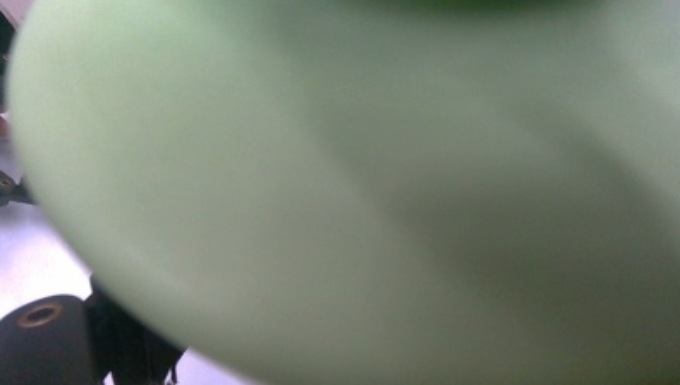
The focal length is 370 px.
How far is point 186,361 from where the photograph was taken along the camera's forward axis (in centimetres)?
20.8

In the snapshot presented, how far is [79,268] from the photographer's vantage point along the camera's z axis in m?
0.238

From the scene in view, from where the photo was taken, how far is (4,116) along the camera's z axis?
0.853 ft

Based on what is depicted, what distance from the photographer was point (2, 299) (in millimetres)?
226

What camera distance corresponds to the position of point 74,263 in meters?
0.241

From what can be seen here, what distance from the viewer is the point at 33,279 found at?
23.4 cm

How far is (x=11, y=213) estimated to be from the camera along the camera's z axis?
0.260 metres

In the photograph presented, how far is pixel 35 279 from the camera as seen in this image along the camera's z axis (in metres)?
0.234

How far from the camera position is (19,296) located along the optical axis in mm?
227
